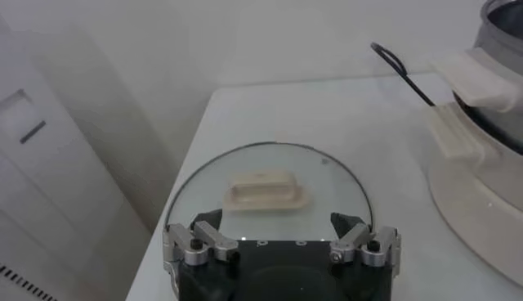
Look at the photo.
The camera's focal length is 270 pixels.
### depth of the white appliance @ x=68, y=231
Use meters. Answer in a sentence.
From the look of it, the white appliance @ x=68, y=231 is 0.522 m from the camera.

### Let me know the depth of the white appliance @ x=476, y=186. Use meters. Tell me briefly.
The white appliance @ x=476, y=186 sits 0.259 m from the camera.

